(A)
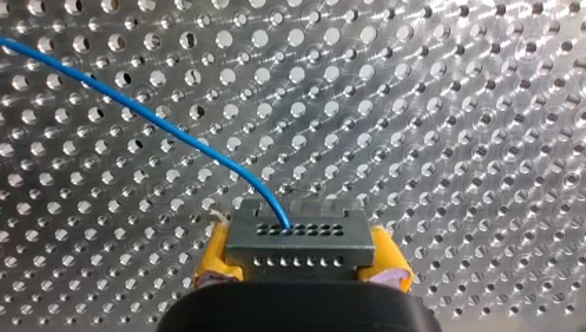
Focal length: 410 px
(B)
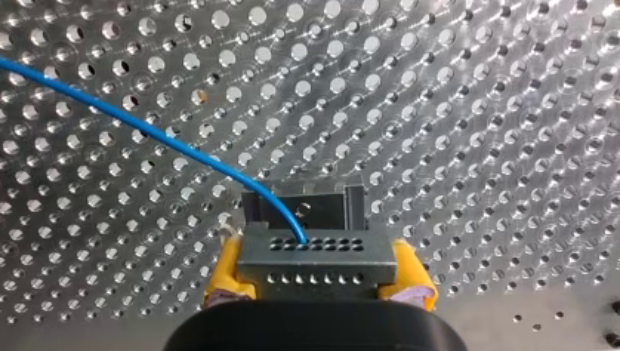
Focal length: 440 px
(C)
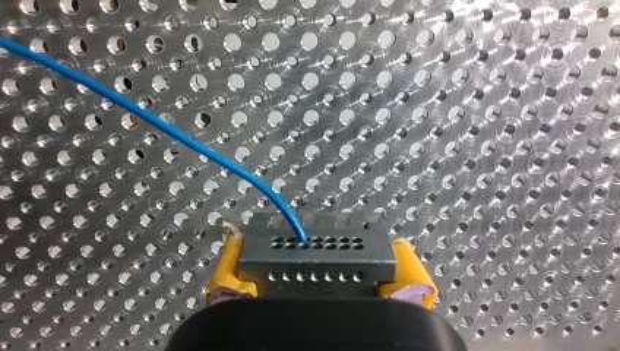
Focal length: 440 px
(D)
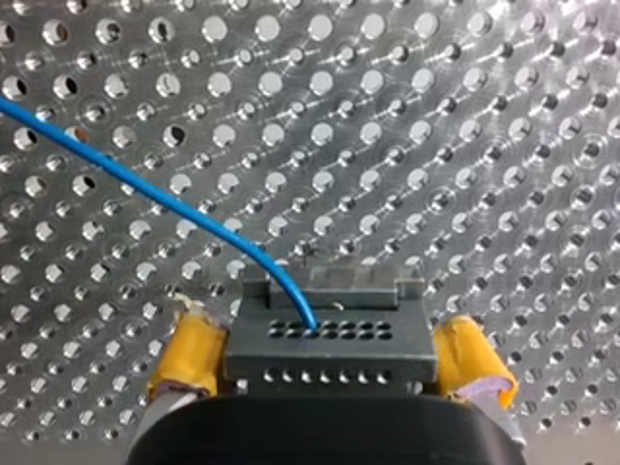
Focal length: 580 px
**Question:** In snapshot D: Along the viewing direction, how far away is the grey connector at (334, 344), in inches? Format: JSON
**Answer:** {"value_in": 4.4}

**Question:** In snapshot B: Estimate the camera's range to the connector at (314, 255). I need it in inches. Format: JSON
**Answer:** {"value_in": 4.6}

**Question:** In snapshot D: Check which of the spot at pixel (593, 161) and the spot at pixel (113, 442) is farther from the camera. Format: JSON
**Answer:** {"value": "spot at pixel (113, 442)"}

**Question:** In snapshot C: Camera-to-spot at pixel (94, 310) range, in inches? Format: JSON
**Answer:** {"value_in": 11.4}

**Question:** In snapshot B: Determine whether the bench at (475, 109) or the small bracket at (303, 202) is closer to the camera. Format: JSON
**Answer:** {"value": "small bracket"}

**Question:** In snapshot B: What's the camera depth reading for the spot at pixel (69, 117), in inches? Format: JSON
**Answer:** {"value_in": 10.4}

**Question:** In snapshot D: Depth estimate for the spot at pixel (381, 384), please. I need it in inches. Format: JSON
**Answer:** {"value_in": 4.3}

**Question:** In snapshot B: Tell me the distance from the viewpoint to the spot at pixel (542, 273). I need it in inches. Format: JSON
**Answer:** {"value_in": 12.0}

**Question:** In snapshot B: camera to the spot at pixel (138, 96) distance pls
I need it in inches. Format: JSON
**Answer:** {"value_in": 10.2}

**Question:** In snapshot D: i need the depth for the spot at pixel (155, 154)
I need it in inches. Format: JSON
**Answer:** {"value_in": 9.5}

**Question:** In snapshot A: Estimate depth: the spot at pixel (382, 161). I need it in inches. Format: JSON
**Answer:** {"value_in": 10.2}

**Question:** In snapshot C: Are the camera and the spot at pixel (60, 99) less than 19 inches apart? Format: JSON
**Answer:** {"value": true}

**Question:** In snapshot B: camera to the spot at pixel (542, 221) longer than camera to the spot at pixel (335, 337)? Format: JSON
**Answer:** {"value": true}

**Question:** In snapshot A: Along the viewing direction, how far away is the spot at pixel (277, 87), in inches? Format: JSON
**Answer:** {"value_in": 9.5}

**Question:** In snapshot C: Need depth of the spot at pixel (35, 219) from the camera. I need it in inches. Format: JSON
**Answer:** {"value_in": 10.4}

